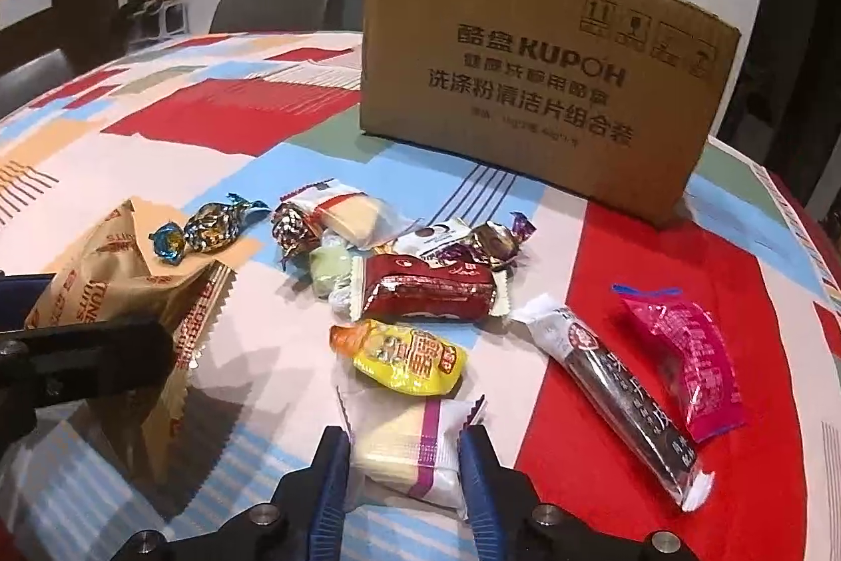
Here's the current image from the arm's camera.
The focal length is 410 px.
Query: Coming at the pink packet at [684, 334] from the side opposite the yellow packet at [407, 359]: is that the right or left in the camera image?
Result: right
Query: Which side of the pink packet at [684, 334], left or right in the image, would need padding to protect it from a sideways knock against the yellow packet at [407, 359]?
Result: left
